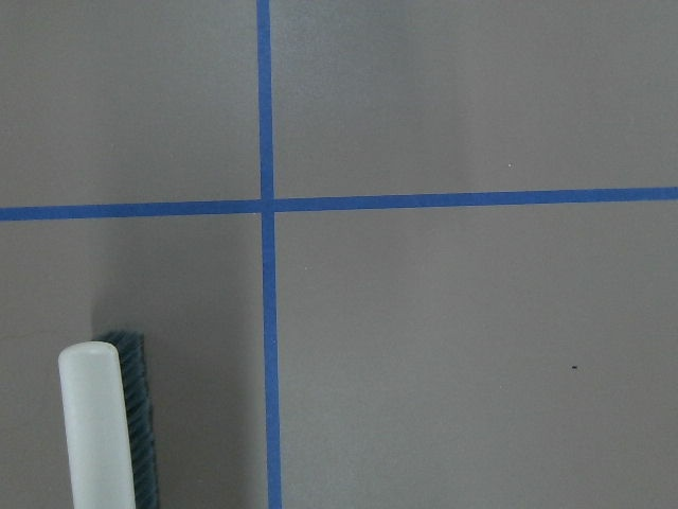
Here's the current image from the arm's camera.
<question>Can you tell how far the beige brush near column 102, row 436 is from the camera?</question>
<answer>~30.5 cm</answer>
<question>How far from the camera would you say the spot at column 298, row 206 is?</question>
<answer>~36.8 cm</answer>
<question>how far is the beige brush near column 102, row 436 from the spot at column 351, row 87 in real life</question>
<answer>~29.4 cm</answer>
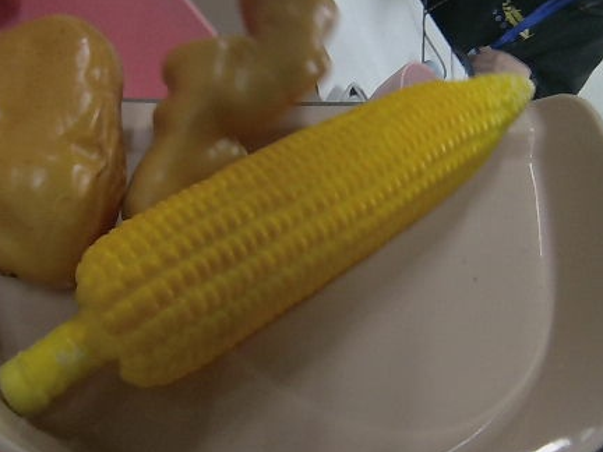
<question>Can you tell how far the spot at column 331, row 122 is from the camera?</question>
<answer>~18.9 cm</answer>
<question>How far from the camera would you say the spot at column 53, row 362 is?</question>
<answer>~15.6 cm</answer>
<question>how far is the trash near column 271, row 249 from the spot at column 177, row 85 in real life</question>
<answer>~5.9 cm</answer>
